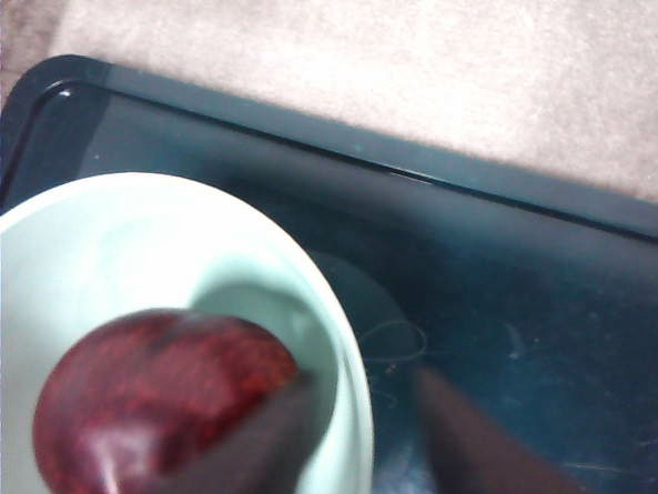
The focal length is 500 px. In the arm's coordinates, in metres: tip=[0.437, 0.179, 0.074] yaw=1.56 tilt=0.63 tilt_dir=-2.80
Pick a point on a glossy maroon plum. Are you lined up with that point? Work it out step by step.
Glossy maroon plum: at (157, 412)
Going straight down, the gripper lands at: (367, 385)
Offset right in the image ≈ -0.038 m
Offset up in the image ≈ -0.005 m
Image right, in the arm's axes = (cos(yaw), sin(yaw)) = (cos(1.56), sin(1.56)) = (0.011, 1.000)
Image up, in the arm's axes = (-sin(yaw), cos(yaw)) = (-1.000, 0.011)
Move = offset right · image right + offset up · image up = -0.038 · (0.011, 1.000) + (-0.005) · (-1.000, 0.011) = (0.005, -0.038) m
New position = tip + move = (0.437, 0.179) + (0.005, -0.038) = (0.442, 0.141) m
Length of the move = √(0.005² + (-0.038)²) = 0.038 m
Lined up (within 0.02 m)? 0.038 ≥ 0.02, so no
